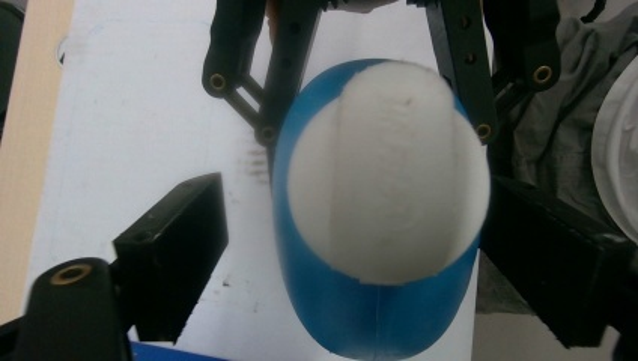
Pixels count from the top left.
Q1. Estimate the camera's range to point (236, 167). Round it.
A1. Somewhere near 0.36 m.

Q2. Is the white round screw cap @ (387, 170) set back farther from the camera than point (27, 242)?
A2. No

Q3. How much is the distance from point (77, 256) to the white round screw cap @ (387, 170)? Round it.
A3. ~0.45 m

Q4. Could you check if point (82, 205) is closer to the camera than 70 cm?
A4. Yes

